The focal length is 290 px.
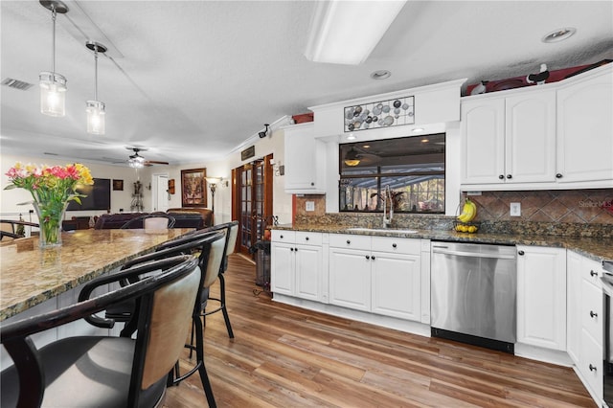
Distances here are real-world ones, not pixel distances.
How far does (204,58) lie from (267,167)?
2.44 metres

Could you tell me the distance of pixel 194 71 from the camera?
2.60 meters

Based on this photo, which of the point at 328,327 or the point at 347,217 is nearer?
the point at 328,327

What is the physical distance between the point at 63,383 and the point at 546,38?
319 centimetres

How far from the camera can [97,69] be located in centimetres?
253

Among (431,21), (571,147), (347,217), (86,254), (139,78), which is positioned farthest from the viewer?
(347,217)

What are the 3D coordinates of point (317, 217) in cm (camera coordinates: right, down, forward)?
(14, 18, 370)

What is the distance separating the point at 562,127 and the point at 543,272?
1158 mm

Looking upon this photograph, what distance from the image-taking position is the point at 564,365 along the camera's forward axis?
211 cm

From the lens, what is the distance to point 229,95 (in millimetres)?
3195

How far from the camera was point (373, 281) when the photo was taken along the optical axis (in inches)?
109

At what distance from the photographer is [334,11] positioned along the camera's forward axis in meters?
1.59

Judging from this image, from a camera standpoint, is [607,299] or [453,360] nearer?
[607,299]

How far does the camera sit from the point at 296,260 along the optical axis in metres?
3.20

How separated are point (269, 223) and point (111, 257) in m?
3.31

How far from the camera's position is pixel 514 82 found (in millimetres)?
2520

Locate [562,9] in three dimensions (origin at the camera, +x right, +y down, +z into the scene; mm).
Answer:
(1564, -1190, 1744)

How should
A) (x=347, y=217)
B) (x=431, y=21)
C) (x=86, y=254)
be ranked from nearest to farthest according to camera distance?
1. (x=86, y=254)
2. (x=431, y=21)
3. (x=347, y=217)

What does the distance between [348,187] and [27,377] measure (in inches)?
129

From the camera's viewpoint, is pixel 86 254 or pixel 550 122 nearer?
pixel 86 254

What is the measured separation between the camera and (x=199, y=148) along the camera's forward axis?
21.0ft

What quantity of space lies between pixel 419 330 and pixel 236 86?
2964 mm

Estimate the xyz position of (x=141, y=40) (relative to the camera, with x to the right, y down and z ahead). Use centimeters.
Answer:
(-120, -119, 207)
